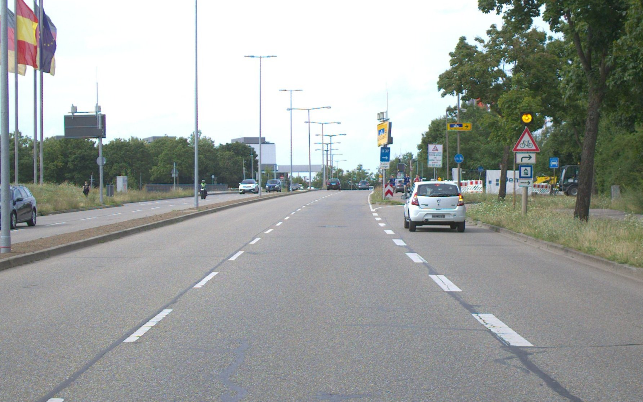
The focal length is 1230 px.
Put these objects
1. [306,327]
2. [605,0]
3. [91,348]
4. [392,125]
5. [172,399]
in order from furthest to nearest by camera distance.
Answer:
[392,125] > [605,0] > [306,327] > [91,348] > [172,399]

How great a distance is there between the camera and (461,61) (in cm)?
5707

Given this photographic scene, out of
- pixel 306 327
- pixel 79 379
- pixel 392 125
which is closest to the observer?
pixel 79 379

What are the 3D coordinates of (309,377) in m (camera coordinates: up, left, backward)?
(-1.39, 0.09, -9.76)

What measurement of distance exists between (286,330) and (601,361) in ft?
11.2

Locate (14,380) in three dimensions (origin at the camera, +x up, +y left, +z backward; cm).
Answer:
(-138, 237, -955)

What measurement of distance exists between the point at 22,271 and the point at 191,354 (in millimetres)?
10171

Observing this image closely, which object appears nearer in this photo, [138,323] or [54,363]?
[54,363]

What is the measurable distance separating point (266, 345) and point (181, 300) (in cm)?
432

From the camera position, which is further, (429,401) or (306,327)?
(306,327)

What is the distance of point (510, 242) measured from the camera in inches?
1209

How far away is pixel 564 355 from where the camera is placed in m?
11.1

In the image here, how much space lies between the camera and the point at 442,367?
10356 millimetres

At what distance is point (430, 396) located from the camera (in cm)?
898

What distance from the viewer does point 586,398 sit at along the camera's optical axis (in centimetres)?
900

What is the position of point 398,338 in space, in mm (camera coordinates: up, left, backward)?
(-1359, -768, -12321)

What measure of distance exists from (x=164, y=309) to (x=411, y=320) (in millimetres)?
3011

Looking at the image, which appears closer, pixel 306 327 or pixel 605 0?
pixel 306 327

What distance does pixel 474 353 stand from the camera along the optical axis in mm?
11197

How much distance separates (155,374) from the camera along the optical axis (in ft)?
32.5

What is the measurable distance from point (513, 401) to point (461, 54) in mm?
49250

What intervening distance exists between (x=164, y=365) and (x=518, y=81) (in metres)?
46.1

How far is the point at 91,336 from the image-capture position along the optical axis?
12.2m
